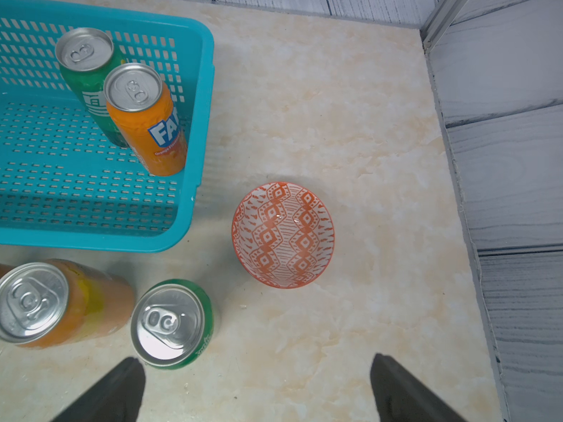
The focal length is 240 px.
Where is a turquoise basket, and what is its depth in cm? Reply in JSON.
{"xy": [26, 178], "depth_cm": 31.3}
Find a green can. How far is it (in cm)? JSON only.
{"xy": [174, 316], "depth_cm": 18.1}
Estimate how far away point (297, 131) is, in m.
0.372
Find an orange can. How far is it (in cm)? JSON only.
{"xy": [140, 107], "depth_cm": 22.5}
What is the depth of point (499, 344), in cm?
30.6
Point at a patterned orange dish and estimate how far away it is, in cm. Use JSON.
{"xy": [283, 232], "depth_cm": 31.1}
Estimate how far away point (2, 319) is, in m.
0.171
